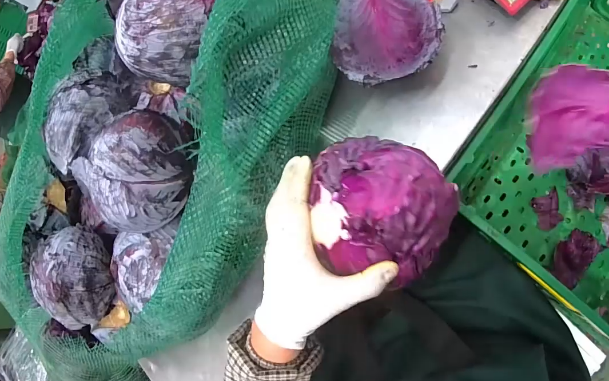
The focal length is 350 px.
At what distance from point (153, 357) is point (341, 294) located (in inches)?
17.13

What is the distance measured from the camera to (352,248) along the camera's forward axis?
0.27 metres

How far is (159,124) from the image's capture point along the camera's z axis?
0.33 metres

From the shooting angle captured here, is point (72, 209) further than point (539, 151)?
Yes

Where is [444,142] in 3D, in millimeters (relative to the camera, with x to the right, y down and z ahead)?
(159, -56, 376)

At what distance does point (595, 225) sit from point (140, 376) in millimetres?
924

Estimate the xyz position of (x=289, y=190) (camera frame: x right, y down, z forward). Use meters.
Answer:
(-0.013, 0.000, 0.300)

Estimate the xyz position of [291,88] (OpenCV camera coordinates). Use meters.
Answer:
(-0.014, -0.096, 0.322)

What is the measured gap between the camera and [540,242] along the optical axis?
0.50 metres

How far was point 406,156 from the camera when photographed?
0.918ft

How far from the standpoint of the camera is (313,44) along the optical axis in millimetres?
314

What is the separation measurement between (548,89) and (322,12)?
0.23m

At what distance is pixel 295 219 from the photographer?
0.29m

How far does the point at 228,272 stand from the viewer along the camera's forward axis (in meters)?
0.36

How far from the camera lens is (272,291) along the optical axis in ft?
0.98

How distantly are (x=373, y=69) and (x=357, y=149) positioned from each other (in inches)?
6.37

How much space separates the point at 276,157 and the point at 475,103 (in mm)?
237

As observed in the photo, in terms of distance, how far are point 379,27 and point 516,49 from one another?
179 millimetres

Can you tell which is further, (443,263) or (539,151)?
(443,263)

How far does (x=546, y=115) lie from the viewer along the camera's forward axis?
0.29 m
